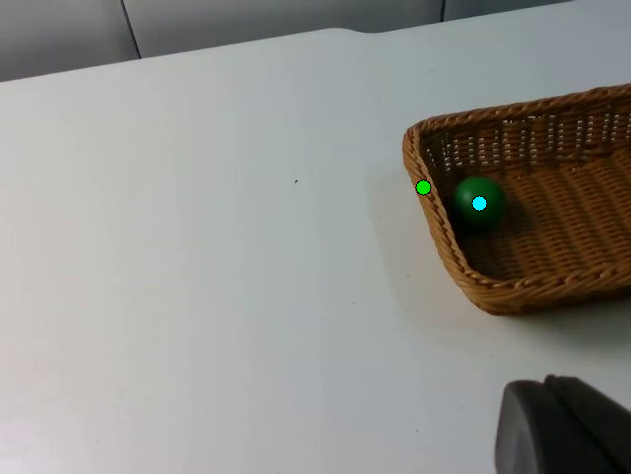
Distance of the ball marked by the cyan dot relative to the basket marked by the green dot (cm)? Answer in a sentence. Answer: It's about 5.1 centimeters.
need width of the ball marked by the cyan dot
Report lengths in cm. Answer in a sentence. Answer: It measures about 4.3 centimeters.
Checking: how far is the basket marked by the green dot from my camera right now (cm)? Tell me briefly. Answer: Around 47.5 centimeters.
